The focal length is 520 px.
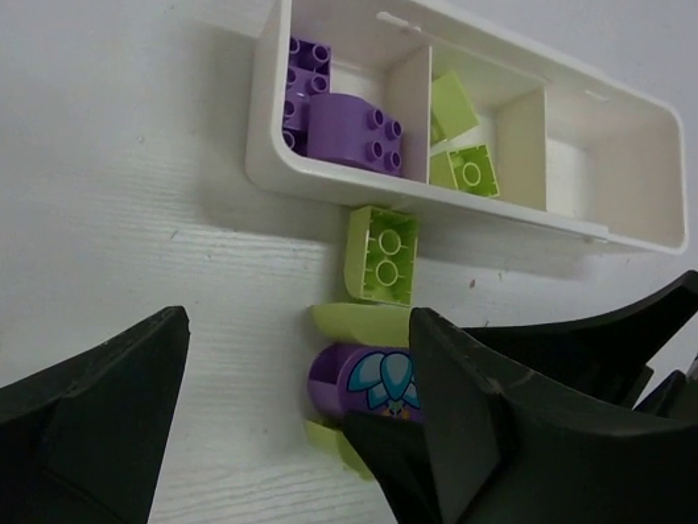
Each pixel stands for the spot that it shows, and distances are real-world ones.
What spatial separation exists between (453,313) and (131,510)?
23.4 centimetres

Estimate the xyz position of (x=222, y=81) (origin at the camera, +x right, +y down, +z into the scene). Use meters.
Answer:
(-0.062, -0.089, 0.250)

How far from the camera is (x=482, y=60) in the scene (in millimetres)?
279

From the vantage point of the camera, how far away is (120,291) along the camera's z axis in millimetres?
218

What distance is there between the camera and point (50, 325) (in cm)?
20.3

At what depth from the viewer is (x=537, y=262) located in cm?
35.0

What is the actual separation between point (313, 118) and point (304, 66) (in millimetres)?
34

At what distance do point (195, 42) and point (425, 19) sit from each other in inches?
4.38

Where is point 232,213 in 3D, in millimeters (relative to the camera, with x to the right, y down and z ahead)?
(-56, -24, 247)

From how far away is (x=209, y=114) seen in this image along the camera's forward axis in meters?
0.245

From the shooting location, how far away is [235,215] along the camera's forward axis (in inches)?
9.73

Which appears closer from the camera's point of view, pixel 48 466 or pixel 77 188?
pixel 48 466

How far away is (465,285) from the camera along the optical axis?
317 mm

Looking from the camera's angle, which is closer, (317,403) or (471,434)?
(471,434)

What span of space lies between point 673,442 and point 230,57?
25.5cm

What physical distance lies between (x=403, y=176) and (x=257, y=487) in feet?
0.555

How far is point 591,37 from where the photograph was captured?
0.407 m

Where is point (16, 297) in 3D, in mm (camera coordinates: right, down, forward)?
(-132, 14, 198)

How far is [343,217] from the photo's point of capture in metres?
0.278

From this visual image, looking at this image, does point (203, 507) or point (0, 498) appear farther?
point (203, 507)

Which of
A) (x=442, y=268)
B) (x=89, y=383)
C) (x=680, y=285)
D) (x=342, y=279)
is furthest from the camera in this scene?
(x=442, y=268)

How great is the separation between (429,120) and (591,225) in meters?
0.105

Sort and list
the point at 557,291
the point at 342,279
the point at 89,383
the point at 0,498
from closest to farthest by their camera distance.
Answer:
the point at 0,498, the point at 89,383, the point at 342,279, the point at 557,291
